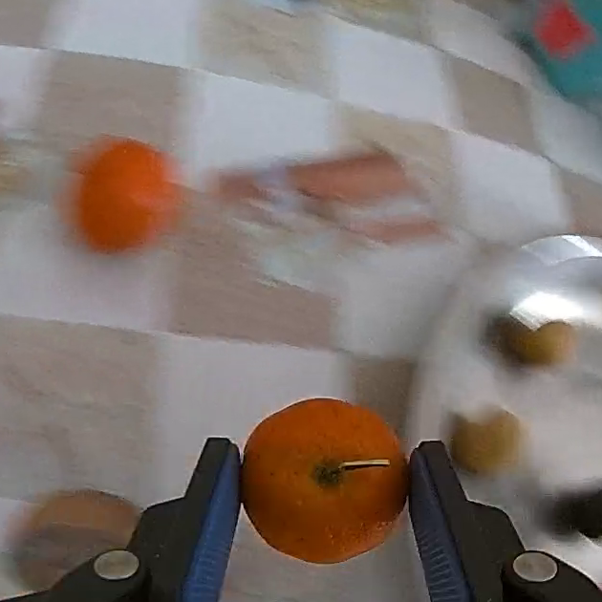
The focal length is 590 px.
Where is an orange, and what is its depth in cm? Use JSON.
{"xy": [326, 470], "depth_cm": 11.1}
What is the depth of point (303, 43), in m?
0.275
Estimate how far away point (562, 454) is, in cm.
23.8
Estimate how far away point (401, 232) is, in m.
0.251
